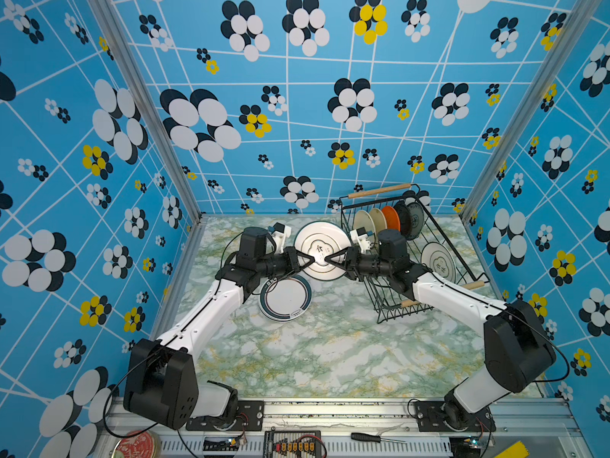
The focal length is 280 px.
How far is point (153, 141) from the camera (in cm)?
94.8
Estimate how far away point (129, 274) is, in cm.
83.0
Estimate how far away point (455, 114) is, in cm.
92.3
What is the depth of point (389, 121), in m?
0.94
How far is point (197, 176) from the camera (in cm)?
110.6
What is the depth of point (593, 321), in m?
0.70
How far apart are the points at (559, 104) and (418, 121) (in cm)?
37.3
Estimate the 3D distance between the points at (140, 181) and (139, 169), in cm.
3.7
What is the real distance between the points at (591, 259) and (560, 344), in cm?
25.4
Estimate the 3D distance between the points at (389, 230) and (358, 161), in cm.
46.1
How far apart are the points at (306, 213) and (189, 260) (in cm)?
52.5
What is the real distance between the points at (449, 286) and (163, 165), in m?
1.00
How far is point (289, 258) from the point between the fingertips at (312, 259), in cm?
10.9
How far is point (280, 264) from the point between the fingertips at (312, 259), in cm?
11.9
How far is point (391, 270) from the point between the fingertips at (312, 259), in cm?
22.5
